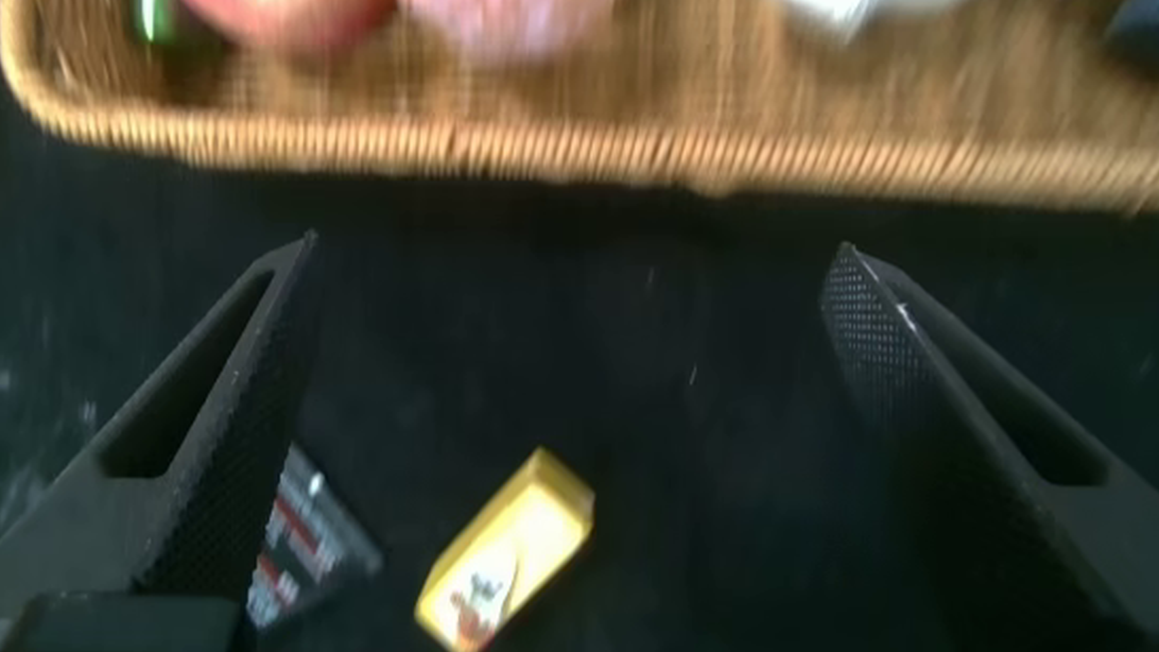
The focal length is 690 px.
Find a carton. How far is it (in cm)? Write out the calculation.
Location: (504, 551)
Edges: (434, 637), (576, 479)
Apparent size = √((576 - 434)² + (637 - 479)²) = 212 px
Actual size ≈ 7.1 cm
Distance from the camera = focal length · actual size / apparent size = 690 · 7.1 / 212 = 23.1 cm
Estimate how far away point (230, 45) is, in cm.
24.8
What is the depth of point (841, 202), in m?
0.241
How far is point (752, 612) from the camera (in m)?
0.255
